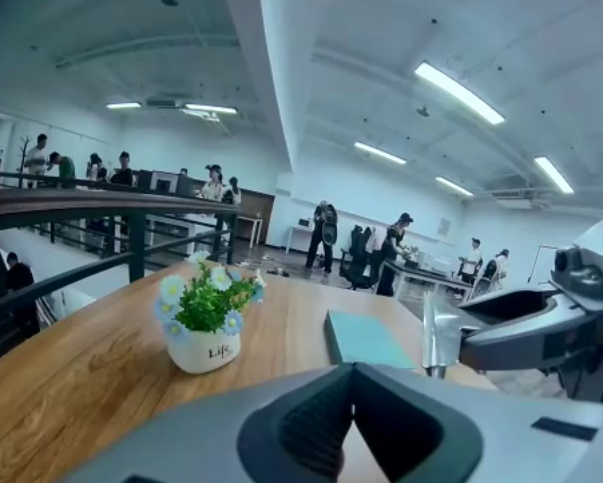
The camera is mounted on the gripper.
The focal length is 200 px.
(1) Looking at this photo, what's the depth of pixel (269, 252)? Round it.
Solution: About 460 centimetres.
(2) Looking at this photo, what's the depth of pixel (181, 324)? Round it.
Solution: About 23 centimetres.
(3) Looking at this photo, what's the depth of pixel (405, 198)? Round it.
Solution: About 467 centimetres.
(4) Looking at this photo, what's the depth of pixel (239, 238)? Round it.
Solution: About 504 centimetres.
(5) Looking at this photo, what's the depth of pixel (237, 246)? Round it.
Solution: About 441 centimetres.
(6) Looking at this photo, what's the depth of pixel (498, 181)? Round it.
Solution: About 338 centimetres.
